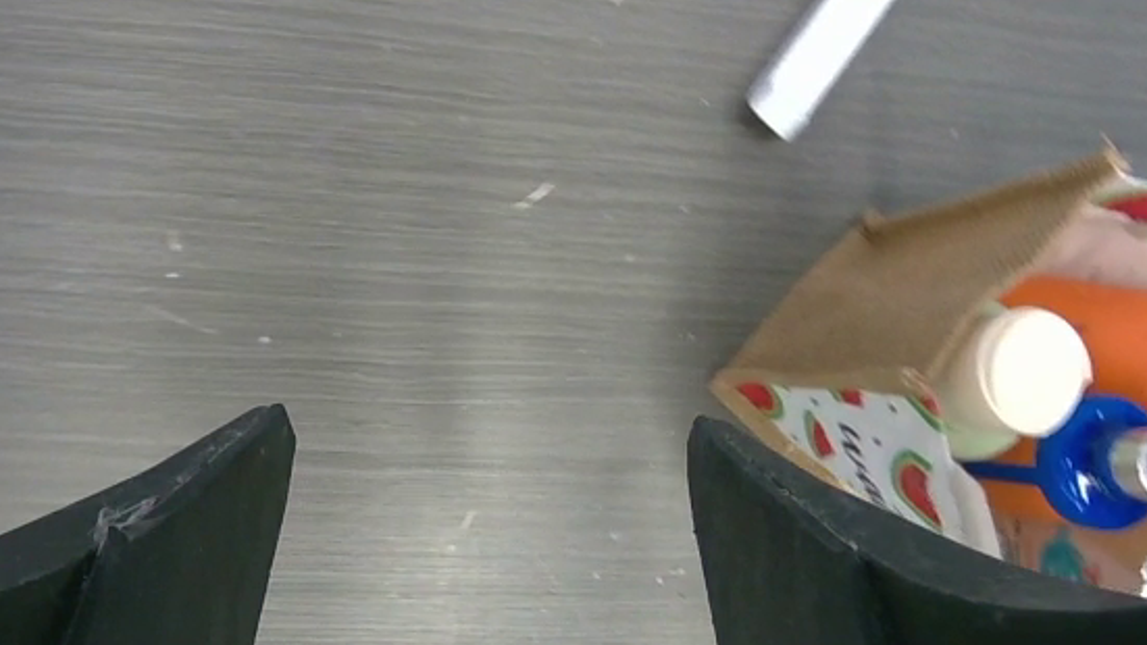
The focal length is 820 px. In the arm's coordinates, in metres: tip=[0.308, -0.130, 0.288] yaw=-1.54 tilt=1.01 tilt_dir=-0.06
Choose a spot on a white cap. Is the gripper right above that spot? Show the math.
White cap: at (1021, 375)
Where the gripper would land: (414, 436)
Error right in the image ≈ 0.213 m
Error up in the image ≈ 0.024 m
Image right, in the arm's axes = (cos(yaw), sin(yaw)) = (cos(-1.54), sin(-1.54)) = (0.031, -1.000)
Image up, in the arm's axes = (-sin(yaw), cos(yaw)) = (1.000, 0.031)
Move = error right × image right + error up × image up = 0.213 × (0.031, -1.000) + 0.024 × (1.000, 0.031) = (0.031, -0.212) m
Goal = tip + move = (0.308, -0.130) + (0.031, -0.212) = (0.339, -0.342) m
Length of the move = √(0.031² + (-0.212)²) = 0.214 m
Lined up (within 0.02 m)? 0.214 ≥ 0.02, so no
